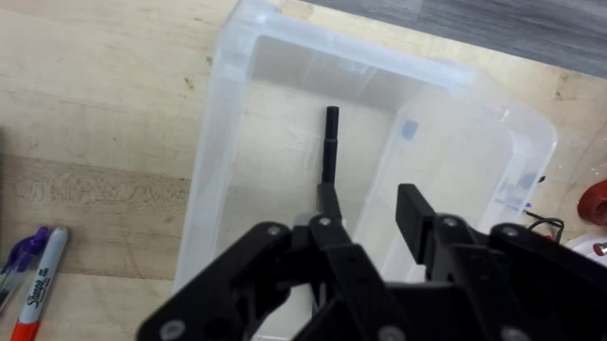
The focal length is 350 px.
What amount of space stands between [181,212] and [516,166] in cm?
22.3

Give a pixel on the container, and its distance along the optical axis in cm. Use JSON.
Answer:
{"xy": [213, 141], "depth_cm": 13.2}

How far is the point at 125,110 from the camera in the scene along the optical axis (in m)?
0.23

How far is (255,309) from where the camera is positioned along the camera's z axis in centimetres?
10.5

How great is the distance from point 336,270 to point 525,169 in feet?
0.37

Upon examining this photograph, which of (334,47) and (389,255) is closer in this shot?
(334,47)

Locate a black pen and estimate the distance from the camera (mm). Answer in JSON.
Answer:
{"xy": [330, 152], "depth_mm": 260}

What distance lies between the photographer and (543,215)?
319 millimetres

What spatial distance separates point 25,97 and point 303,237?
21.7 centimetres

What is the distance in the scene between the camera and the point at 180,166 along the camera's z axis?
25.5 centimetres

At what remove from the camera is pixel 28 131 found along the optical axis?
23.1 cm

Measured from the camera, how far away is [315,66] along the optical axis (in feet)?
0.73

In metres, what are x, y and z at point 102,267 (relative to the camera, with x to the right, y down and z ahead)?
(-0.160, 0.075, 0.274)

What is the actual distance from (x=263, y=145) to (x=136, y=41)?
0.11 m

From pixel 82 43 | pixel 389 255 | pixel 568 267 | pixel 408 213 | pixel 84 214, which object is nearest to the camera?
pixel 568 267

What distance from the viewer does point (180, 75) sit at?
233 millimetres

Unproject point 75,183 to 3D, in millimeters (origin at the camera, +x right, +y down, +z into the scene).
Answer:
(-164, 8, 248)

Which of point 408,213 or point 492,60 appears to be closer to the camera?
point 408,213

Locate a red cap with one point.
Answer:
[26,331]

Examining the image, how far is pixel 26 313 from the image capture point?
0.26m
